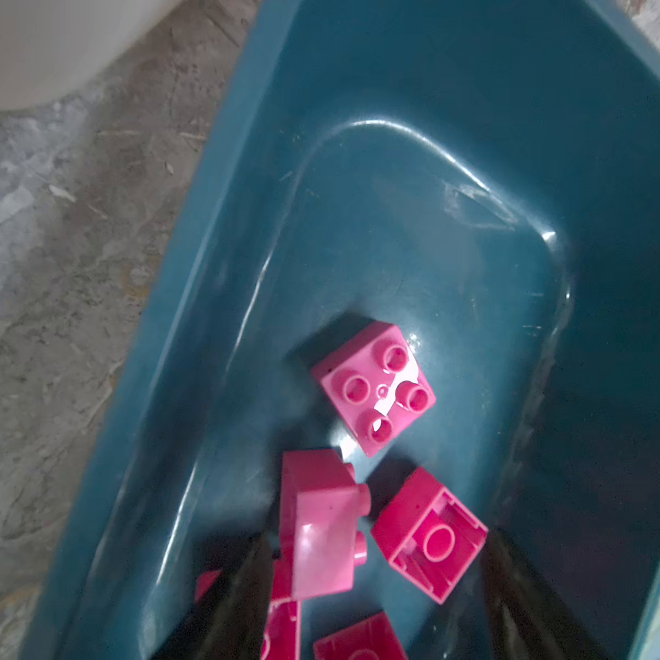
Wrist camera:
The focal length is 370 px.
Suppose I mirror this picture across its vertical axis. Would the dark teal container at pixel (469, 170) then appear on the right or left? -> Left
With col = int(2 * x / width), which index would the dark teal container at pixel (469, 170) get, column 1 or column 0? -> Column 1
